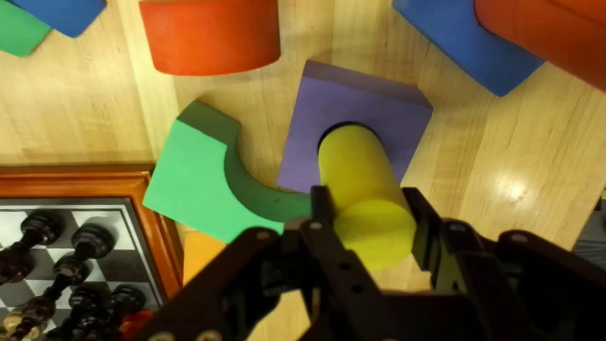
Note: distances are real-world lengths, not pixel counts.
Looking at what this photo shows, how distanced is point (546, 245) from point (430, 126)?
137 millimetres

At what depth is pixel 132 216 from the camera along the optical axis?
27.3 cm

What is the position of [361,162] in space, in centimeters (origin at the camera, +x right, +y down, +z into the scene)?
(2.8, -0.4, 16.5)

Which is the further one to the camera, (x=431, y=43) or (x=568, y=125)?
(x=568, y=125)

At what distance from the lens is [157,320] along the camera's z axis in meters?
0.081

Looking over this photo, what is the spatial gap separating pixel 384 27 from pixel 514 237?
0.144m

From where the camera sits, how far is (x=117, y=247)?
0.294 meters

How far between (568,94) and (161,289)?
0.351 meters

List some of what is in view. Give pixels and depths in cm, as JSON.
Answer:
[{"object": "curved cut-out", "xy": [187, 174], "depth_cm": 22.7}, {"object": "yellow cylinder", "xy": [359, 166], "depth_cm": 16.2}, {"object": "purple block", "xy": [303, 142], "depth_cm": 21.1}]

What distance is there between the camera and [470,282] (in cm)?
8.9

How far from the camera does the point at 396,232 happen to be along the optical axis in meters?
0.144

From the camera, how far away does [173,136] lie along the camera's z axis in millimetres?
214

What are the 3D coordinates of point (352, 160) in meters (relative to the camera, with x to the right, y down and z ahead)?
(0.024, -0.005, 0.168)

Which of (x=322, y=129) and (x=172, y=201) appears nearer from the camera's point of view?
(x=322, y=129)

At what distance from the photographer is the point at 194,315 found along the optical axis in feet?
0.271

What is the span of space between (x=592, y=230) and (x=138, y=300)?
1679 mm

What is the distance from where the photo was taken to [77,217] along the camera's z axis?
279 mm

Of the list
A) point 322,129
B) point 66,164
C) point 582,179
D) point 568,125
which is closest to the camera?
point 322,129
